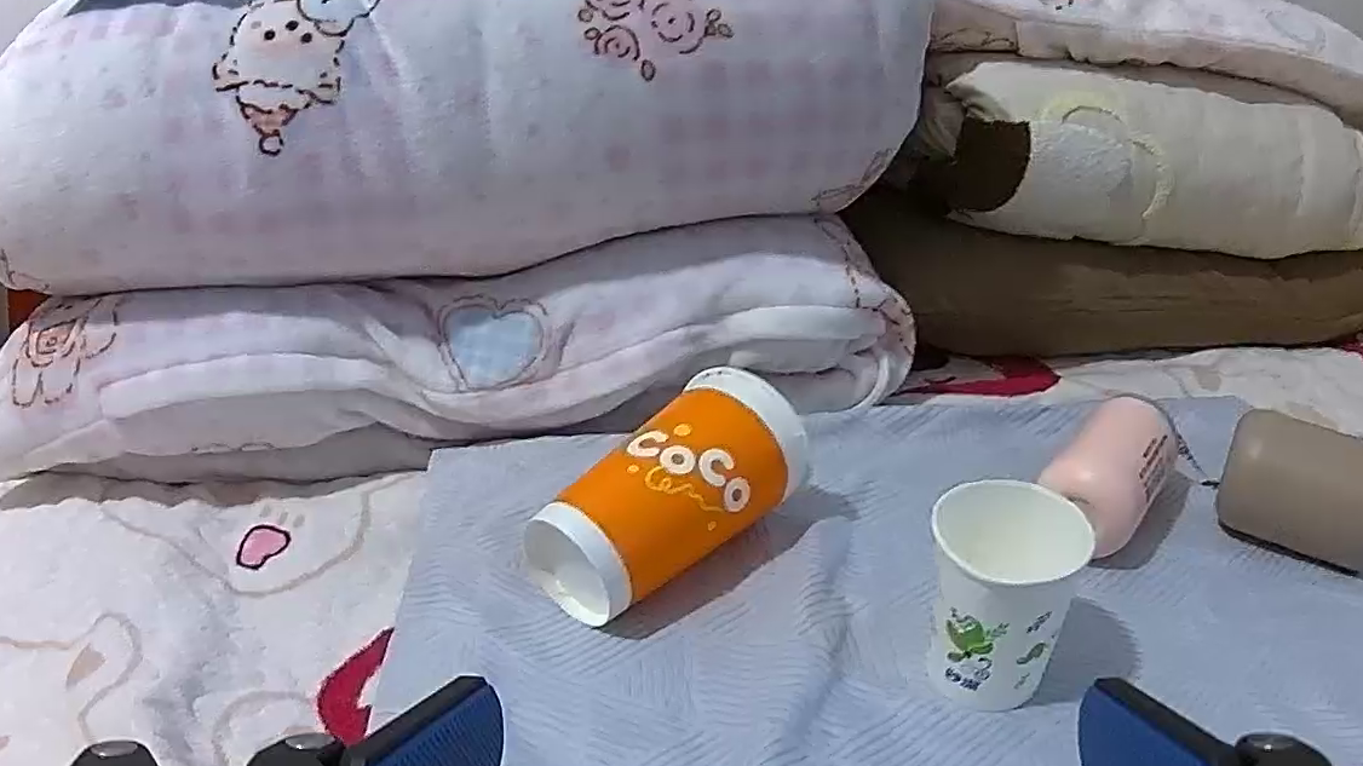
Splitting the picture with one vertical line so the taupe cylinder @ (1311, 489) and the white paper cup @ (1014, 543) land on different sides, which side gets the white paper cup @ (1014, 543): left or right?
left
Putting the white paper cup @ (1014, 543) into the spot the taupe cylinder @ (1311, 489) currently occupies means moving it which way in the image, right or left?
right
